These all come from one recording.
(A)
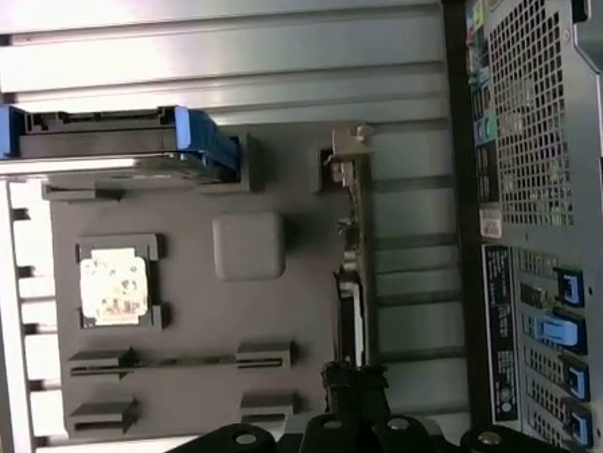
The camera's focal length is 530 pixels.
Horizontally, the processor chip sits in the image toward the left.
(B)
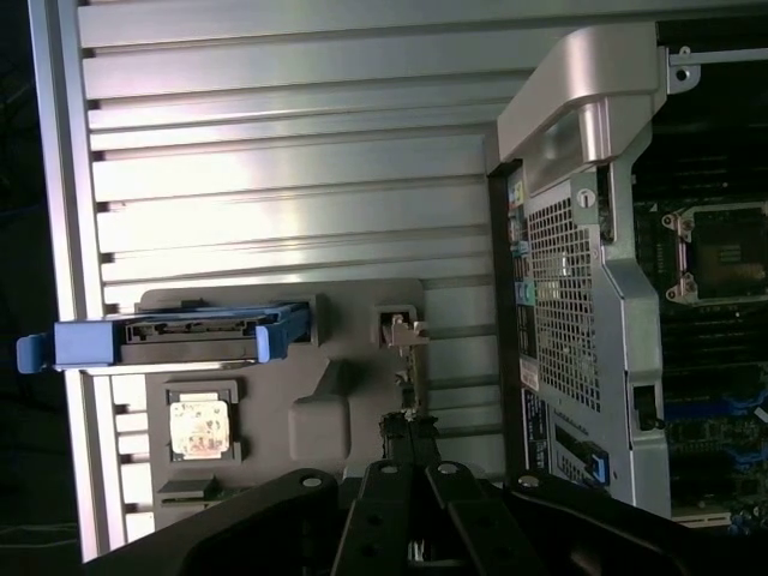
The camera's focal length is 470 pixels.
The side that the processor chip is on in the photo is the left.
